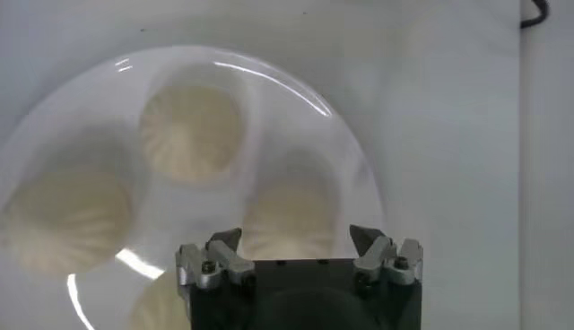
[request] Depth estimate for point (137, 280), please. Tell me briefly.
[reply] Point (137, 280) has a depth from the camera of 9.7 inches.
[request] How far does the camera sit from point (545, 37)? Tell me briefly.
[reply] The camera sees point (545, 37) at a depth of 13.0 inches.
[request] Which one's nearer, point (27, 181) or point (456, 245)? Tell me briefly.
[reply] Between point (27, 181) and point (456, 245), the one more in the foreground is point (27, 181).
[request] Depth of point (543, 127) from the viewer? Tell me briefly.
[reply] From where the picture was taken, point (543, 127) is about 12.6 inches away.
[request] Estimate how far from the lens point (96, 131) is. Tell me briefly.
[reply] The estimated depth of point (96, 131) from the camera is 9.5 inches.
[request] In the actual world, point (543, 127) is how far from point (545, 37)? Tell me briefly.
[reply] The segment joining point (543, 127) and point (545, 37) has a length of 4.1 inches.
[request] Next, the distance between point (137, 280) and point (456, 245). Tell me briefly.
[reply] The vector from point (137, 280) to point (456, 245) has a length of 11.8 inches.
